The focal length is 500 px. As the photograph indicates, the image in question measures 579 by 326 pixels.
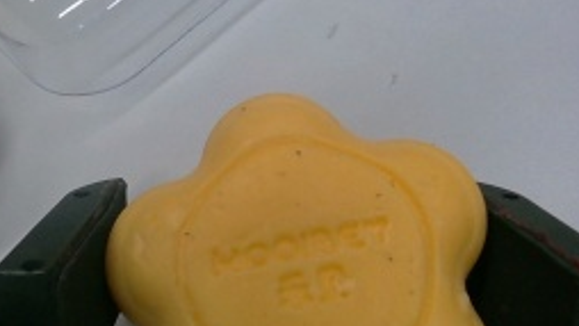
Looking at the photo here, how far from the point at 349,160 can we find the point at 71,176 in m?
0.075

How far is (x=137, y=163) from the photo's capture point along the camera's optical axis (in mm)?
121

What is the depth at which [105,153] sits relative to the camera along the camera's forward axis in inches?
4.82

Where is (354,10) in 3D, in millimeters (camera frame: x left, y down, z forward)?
(-18, -43, 143)

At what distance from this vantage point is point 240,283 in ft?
0.238

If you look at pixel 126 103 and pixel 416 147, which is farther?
pixel 126 103

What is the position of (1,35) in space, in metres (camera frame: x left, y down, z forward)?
(0.086, -0.038, 0.141)

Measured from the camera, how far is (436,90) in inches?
5.12

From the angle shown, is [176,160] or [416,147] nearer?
[416,147]

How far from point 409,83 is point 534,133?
3.2 centimetres

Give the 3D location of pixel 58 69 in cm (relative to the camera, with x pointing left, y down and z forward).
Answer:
(6.5, -2.6, 13.5)

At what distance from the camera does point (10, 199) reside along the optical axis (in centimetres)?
11.7

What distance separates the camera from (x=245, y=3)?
0.474 ft

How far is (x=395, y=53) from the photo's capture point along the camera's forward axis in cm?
13.5

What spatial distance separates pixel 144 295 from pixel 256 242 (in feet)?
0.060

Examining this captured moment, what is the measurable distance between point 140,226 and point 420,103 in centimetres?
8.4

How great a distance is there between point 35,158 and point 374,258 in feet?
0.305

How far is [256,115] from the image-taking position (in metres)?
0.081

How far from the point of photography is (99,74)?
134 mm
